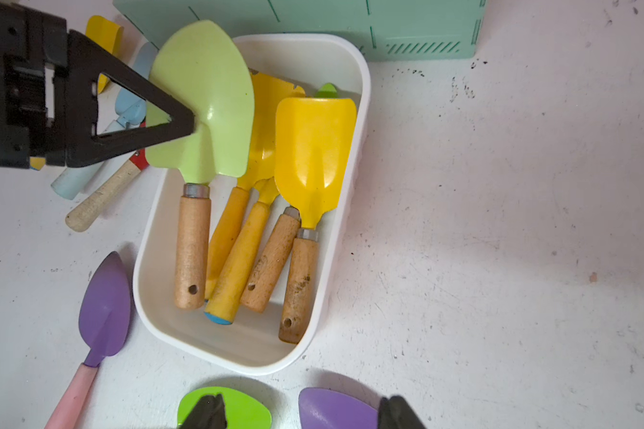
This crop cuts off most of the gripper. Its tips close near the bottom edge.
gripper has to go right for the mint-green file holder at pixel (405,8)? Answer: yep
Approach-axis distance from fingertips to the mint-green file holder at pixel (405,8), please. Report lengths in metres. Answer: 0.24 metres
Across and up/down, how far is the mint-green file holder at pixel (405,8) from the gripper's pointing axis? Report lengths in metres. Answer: right by 0.07 metres, then up by 0.12 metres
